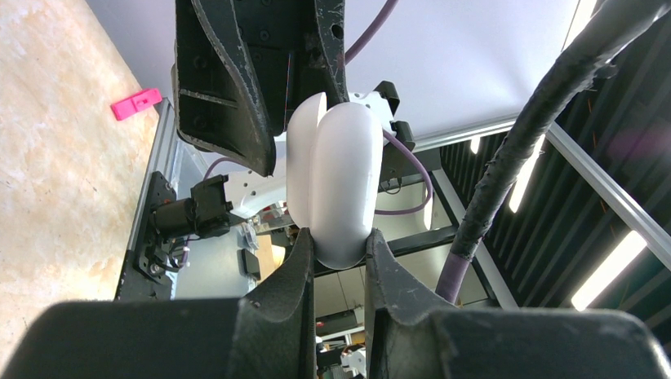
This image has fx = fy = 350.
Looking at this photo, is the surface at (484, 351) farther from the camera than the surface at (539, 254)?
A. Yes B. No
B.
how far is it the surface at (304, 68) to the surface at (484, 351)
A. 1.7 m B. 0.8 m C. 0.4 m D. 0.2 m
D.
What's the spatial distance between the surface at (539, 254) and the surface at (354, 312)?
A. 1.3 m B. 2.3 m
B.
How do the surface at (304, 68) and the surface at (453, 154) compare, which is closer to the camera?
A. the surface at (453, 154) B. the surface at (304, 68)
B.
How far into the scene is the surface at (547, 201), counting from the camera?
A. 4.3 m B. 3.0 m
B.
